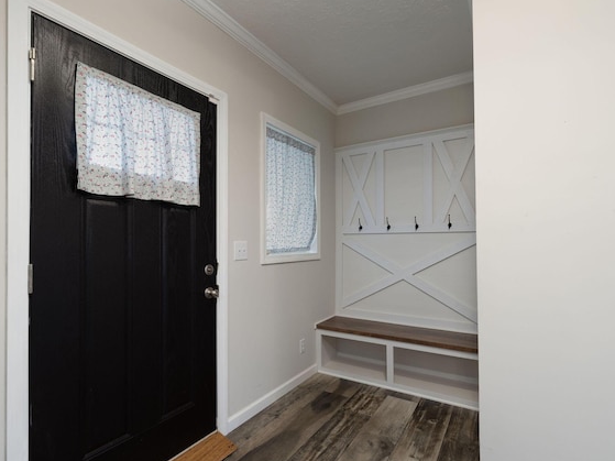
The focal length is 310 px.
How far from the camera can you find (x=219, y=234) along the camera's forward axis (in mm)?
1943

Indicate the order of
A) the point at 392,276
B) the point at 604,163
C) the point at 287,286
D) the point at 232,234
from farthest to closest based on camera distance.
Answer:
the point at 392,276
the point at 287,286
the point at 232,234
the point at 604,163

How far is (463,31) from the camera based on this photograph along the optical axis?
2170 mm

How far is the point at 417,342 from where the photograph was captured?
249cm

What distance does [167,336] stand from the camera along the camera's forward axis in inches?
64.9

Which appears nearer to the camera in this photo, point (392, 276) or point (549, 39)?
point (549, 39)

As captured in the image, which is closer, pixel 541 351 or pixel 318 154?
pixel 541 351

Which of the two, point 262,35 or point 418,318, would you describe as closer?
point 262,35

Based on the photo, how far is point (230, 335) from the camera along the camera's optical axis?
200 centimetres

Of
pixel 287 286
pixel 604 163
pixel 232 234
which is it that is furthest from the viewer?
pixel 287 286

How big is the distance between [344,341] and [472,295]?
4.25 feet

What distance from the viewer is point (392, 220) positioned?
305cm

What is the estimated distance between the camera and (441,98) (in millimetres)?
2884

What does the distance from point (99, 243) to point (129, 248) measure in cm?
13

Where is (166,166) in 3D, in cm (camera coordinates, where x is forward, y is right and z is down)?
(163, -74, -33)

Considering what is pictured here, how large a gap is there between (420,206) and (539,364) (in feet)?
6.26

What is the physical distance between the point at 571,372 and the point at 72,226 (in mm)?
1991

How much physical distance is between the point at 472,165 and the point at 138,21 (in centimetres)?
259

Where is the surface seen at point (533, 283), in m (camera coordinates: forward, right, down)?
(1.19, 0.84, 0.20)

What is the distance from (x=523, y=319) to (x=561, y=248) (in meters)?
0.30

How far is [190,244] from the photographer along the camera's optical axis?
1.77 m

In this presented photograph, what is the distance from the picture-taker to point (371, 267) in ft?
10.3

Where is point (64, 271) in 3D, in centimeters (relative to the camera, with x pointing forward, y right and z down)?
(126, -99, 17)
